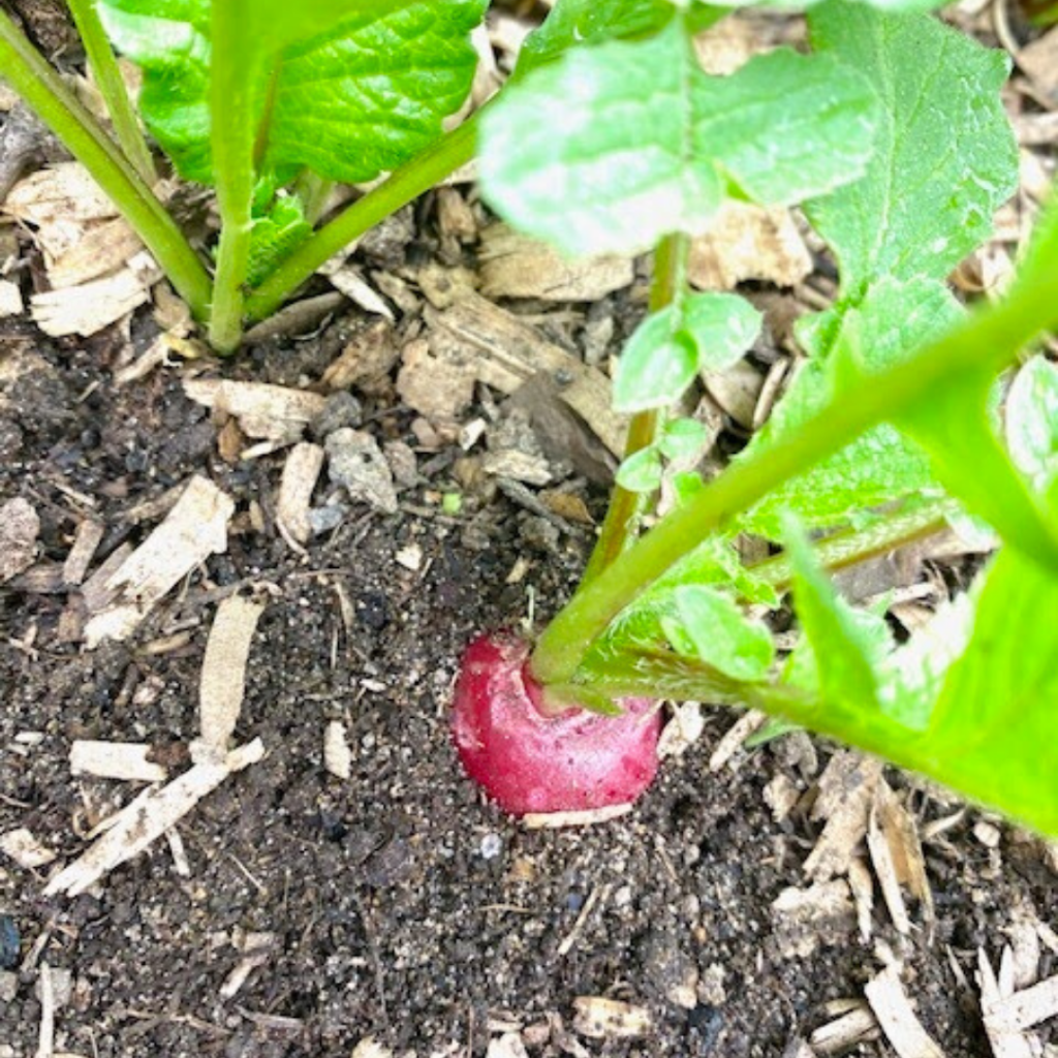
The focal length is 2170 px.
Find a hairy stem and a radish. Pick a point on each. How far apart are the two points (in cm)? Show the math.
Hairy stem: pixel (641, 423), depth ≈ 27.4 cm
Radish: pixel (545, 738), depth ≈ 31.2 cm
Offset in the image plane ≈ 4.5 cm
Depth offset = 31.2 − 27.4 = 3.8 cm
Total distance = √(offset in the image plane² + depth offset²) = √(4.5² + 3.8²) = 5.9 cm
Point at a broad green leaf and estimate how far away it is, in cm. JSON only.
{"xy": [666, 138], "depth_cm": 23.1}
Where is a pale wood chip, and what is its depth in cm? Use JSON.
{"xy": [148, 819], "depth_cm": 30.4}
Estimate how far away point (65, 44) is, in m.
0.339
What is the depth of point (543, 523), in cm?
33.2
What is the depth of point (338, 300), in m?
0.342
